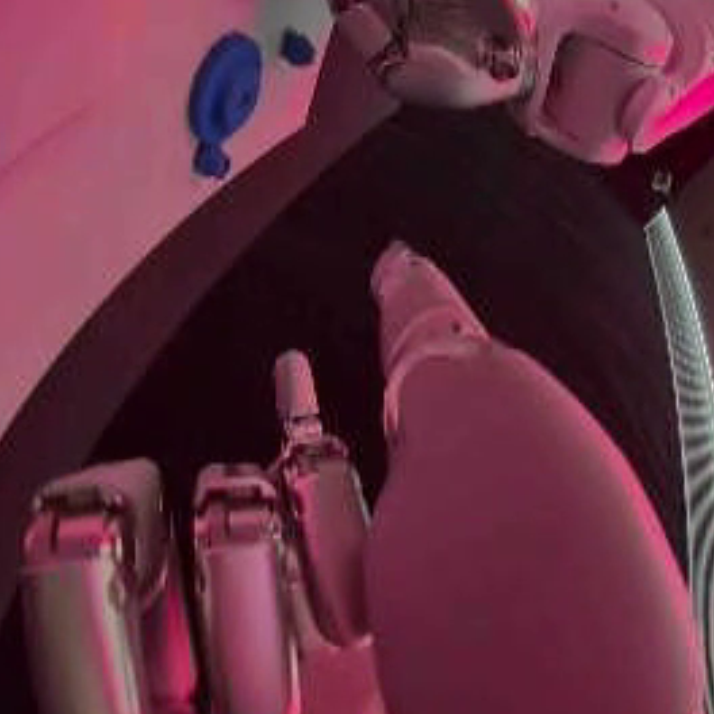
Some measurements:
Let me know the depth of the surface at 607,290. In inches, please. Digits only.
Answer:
56.7
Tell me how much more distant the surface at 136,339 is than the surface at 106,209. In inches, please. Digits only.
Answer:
4.3
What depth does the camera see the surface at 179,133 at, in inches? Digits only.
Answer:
8.3
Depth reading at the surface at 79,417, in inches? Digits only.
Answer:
9.7
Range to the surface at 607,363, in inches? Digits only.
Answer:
47.6
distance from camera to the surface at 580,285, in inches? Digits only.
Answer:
53.4
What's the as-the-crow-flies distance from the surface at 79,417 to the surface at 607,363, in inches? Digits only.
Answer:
60.2
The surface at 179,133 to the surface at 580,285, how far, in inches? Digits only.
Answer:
61.3
